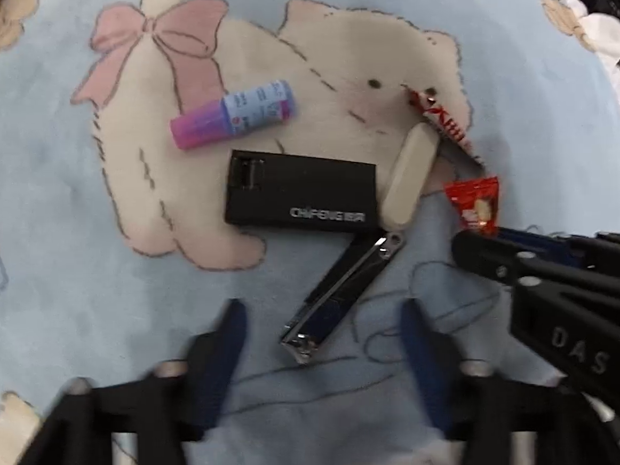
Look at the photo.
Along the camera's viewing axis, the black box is 14.0 cm out.
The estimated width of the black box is 3.2 cm.
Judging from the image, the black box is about 6.6 cm long.
